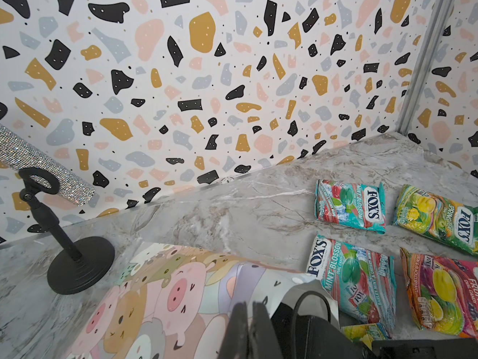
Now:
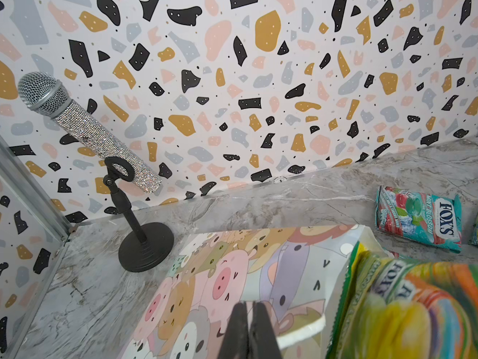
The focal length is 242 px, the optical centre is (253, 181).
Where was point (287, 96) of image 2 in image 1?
[227, 97]
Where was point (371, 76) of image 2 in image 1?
[305, 78]
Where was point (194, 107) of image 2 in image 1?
[129, 109]
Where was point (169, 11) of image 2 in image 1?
[90, 6]
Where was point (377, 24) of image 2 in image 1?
[306, 30]
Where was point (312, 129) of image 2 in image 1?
[254, 129]
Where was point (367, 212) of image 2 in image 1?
[308, 204]
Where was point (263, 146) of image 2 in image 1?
[207, 147]
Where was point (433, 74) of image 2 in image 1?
[357, 77]
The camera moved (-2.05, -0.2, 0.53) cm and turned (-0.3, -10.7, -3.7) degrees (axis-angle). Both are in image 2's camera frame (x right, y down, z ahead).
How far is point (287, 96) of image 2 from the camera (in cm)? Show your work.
In image 1: (227, 97)
Lens distortion: small, but non-square pixels can throw off triangulation
Estimated depth ≈ 55.9 cm
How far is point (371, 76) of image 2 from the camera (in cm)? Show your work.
In image 1: (305, 78)
Lens distortion: small, but non-square pixels can throw off triangulation
Estimated depth ≈ 56.8 cm
